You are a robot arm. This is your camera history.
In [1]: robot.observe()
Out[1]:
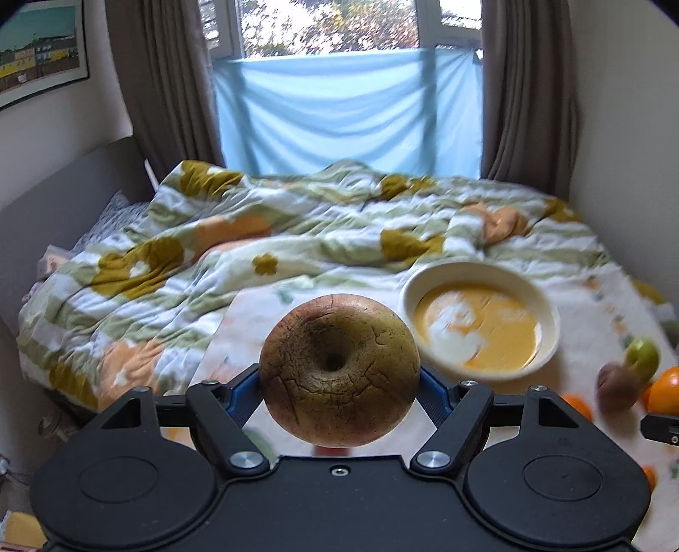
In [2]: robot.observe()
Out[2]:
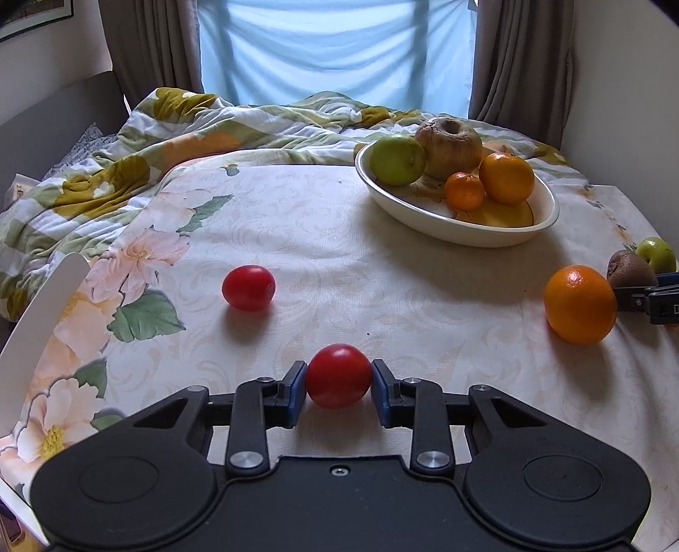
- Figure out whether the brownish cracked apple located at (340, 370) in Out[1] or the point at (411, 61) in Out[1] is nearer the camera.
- Looks like the brownish cracked apple located at (340, 370) in Out[1].
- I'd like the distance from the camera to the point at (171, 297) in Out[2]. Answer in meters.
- Looks like 0.206 m.
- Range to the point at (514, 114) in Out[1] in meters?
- 1.042 m from the camera.
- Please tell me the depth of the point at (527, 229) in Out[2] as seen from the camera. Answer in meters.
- Looks like 0.201 m.
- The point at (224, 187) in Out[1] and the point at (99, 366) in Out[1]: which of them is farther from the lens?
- The point at (224, 187) in Out[1] is more distant.
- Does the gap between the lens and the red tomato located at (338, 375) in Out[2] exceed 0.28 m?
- No
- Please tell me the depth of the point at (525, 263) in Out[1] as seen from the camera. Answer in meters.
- Estimated at 0.765 m.
